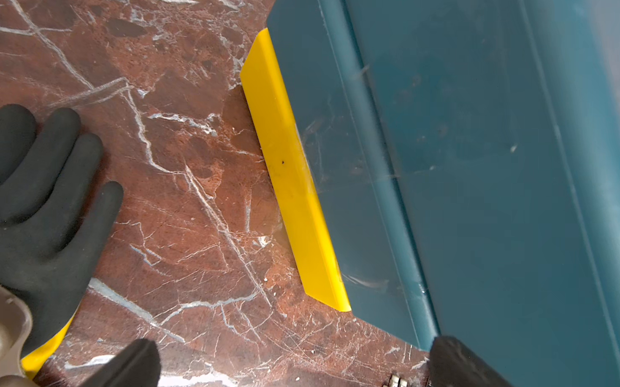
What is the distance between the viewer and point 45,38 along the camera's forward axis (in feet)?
0.652

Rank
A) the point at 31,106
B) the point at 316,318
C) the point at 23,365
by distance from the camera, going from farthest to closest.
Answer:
the point at 316,318
the point at 31,106
the point at 23,365

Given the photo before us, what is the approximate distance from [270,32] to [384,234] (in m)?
0.144

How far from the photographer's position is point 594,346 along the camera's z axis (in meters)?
0.087

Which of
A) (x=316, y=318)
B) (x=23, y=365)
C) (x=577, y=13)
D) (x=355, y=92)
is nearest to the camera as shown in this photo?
(x=577, y=13)

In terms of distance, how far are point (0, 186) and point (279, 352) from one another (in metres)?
0.236

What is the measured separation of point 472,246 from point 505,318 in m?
0.026

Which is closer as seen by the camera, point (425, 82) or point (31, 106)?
point (425, 82)

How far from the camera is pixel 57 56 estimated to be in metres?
0.201

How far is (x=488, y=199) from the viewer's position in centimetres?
10.1

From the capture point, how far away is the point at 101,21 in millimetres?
217

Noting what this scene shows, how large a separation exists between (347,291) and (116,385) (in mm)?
151

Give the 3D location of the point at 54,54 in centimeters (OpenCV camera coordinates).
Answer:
(-19.3, -9.8, 20.1)

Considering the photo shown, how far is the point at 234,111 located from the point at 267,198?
8.2 cm

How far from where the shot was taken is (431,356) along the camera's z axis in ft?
0.323

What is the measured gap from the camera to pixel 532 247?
9.4 cm

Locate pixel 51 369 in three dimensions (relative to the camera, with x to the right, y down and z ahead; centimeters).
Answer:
(-17.7, 11.3, 18.3)

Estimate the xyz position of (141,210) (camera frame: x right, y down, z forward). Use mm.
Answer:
(-135, 12, 218)

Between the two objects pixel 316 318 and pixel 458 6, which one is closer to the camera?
pixel 458 6

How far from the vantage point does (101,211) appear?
0.183 m

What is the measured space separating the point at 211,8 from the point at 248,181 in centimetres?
15.7

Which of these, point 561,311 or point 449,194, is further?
point 449,194

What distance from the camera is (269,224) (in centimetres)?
26.7
